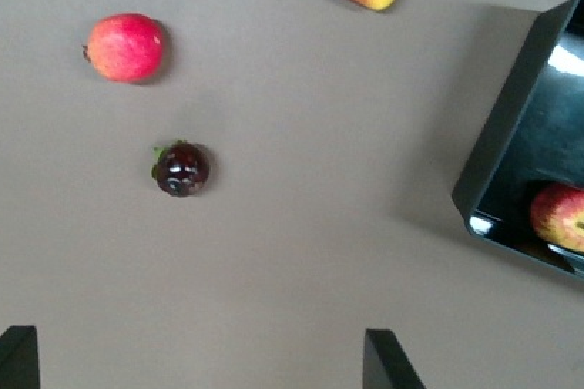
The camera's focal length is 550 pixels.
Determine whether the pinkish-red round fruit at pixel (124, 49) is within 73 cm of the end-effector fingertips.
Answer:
Yes
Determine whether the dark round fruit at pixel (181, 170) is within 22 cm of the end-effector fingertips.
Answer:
No
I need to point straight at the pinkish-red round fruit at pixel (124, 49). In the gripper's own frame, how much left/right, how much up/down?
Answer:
Left by 10.4 cm and up by 12.8 cm
